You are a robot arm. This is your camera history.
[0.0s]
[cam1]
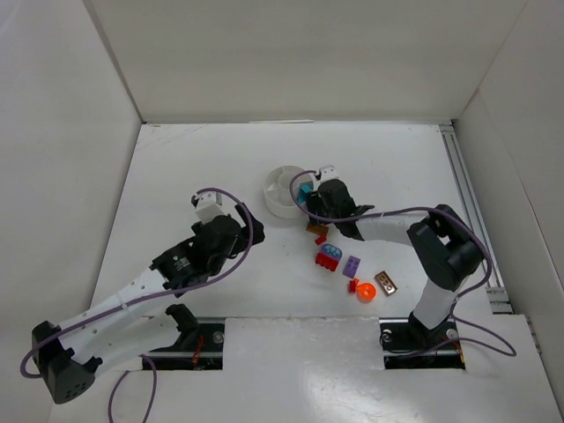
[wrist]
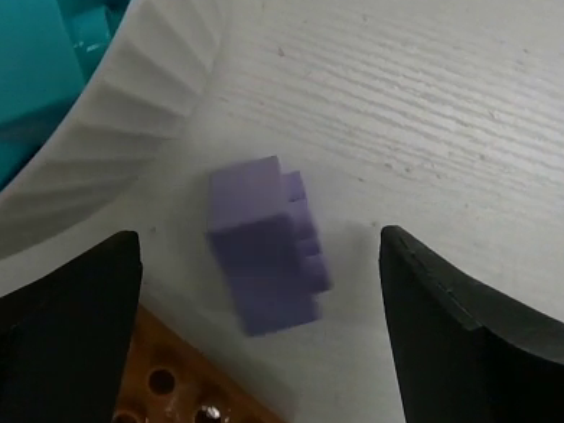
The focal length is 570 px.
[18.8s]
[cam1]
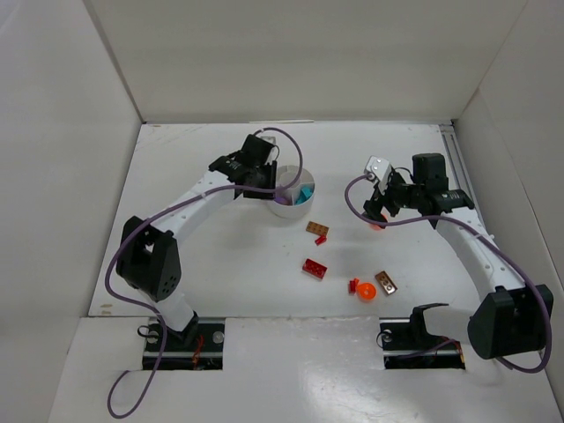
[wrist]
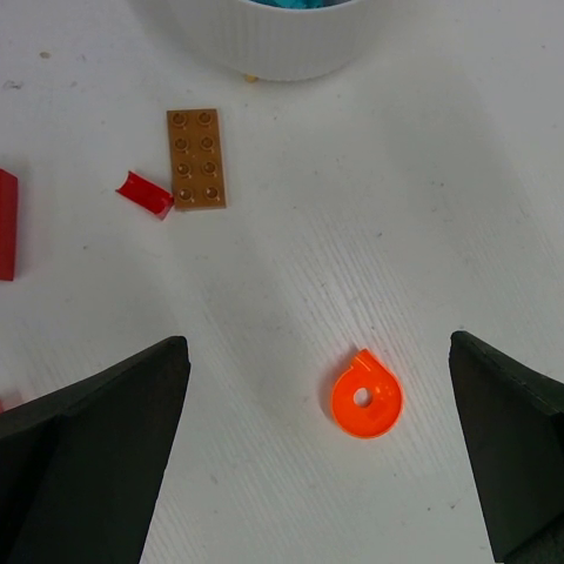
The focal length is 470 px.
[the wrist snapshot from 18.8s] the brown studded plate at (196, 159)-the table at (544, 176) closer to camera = brown studded plate
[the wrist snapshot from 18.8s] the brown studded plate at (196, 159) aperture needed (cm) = 3.1
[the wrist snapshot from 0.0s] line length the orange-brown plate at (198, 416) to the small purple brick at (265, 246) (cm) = 5.5
